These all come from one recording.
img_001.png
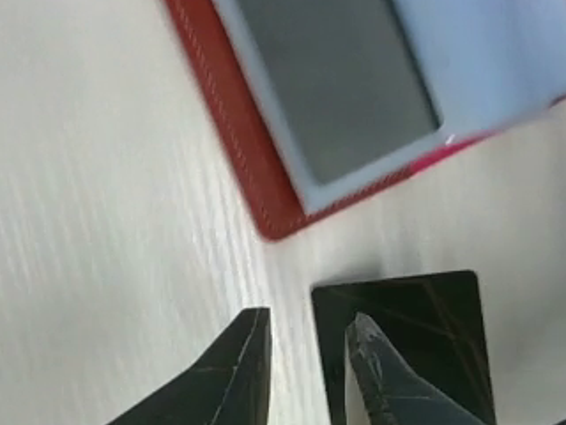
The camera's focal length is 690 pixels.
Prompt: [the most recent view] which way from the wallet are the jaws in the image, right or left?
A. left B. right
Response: A.

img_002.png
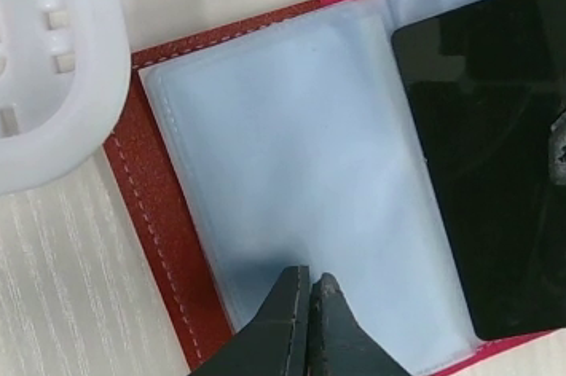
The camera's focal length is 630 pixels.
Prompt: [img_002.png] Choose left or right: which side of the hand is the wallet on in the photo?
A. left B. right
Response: A.

